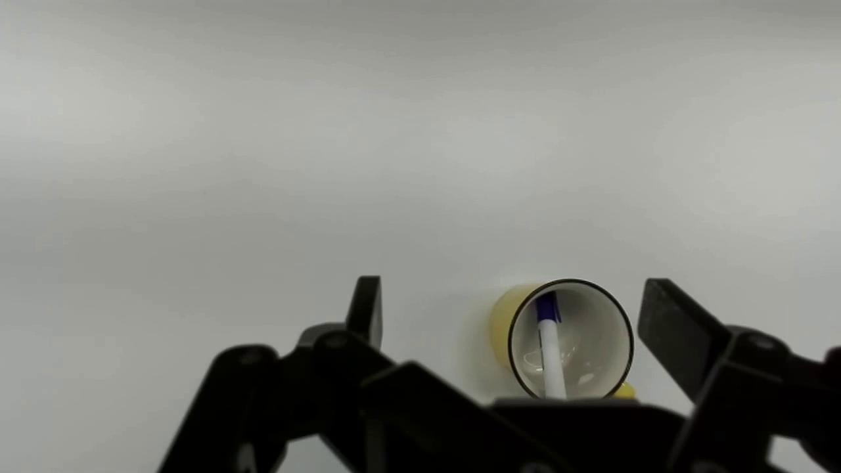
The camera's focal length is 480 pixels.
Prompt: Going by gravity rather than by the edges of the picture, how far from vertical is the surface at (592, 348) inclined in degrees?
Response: 14°

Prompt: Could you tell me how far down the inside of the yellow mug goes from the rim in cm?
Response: 7.8cm

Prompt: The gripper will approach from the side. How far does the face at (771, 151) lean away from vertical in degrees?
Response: 90°

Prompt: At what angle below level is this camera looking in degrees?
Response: 85°

